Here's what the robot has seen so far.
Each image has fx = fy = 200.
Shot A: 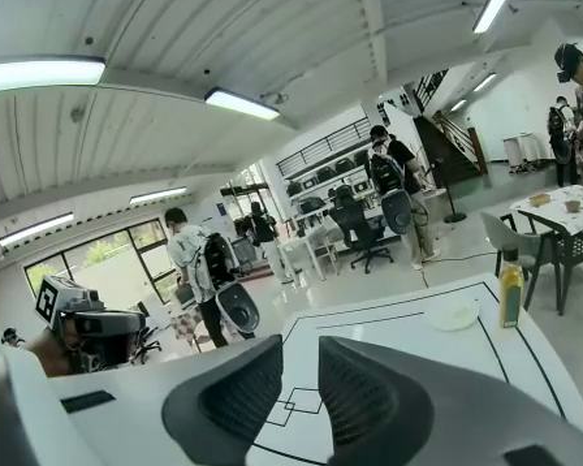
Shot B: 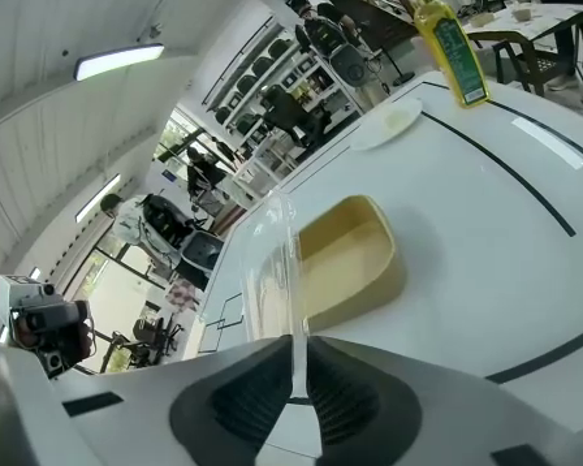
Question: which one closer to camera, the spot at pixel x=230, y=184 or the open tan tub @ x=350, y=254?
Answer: The open tan tub @ x=350, y=254

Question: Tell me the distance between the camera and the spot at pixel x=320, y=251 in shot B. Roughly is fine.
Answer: About 0.3 m

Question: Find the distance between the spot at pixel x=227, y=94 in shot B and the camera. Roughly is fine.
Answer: About 3.0 m

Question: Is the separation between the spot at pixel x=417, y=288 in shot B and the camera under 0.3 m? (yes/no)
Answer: Yes

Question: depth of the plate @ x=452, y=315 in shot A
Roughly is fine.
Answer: About 0.4 m

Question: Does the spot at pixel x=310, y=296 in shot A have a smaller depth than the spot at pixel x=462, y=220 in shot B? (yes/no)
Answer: No

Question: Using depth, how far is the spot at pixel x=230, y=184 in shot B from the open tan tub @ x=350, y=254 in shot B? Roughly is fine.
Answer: About 3.2 m

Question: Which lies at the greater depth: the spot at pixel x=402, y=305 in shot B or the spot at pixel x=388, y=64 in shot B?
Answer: The spot at pixel x=388, y=64 in shot B

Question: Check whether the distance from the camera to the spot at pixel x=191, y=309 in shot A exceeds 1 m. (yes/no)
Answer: Yes

